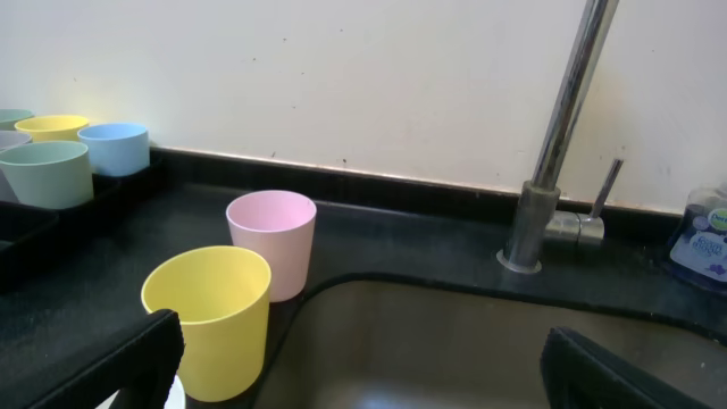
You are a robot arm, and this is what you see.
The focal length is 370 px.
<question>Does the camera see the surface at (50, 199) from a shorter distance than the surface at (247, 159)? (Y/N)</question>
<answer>Y</answer>
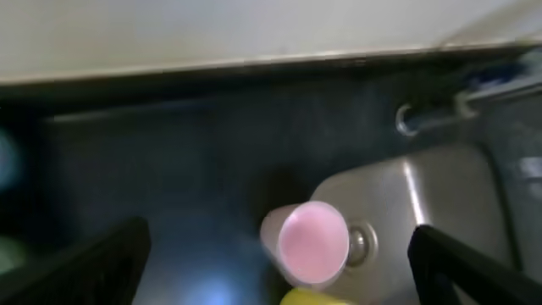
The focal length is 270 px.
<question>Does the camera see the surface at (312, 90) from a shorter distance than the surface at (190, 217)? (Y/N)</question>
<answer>N</answer>
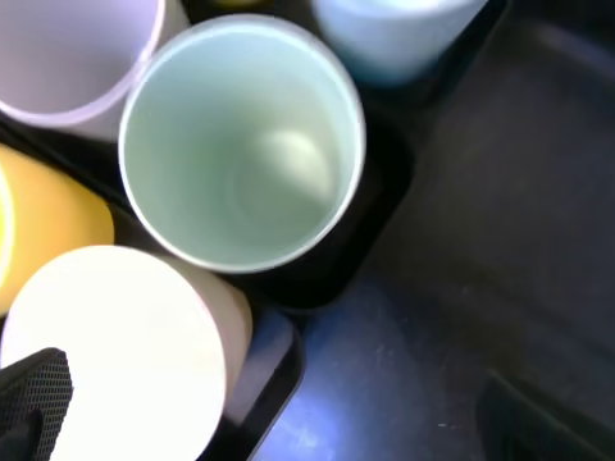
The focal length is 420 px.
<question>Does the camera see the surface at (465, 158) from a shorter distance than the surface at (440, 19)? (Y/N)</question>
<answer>N</answer>
